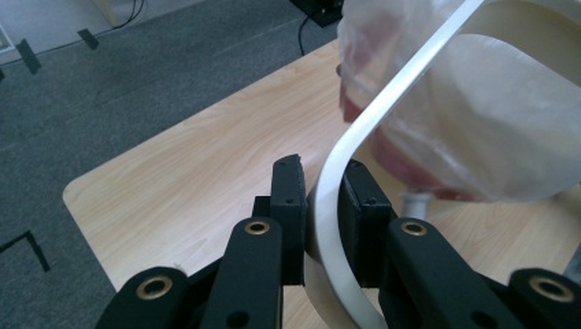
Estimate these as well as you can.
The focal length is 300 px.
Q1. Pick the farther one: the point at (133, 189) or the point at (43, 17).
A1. the point at (43, 17)

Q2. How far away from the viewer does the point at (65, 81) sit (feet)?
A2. 4.2 feet

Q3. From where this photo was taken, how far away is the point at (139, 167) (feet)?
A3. 1.5 feet

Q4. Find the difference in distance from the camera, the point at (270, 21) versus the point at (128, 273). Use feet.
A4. 4.0 feet

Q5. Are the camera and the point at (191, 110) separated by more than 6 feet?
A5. no

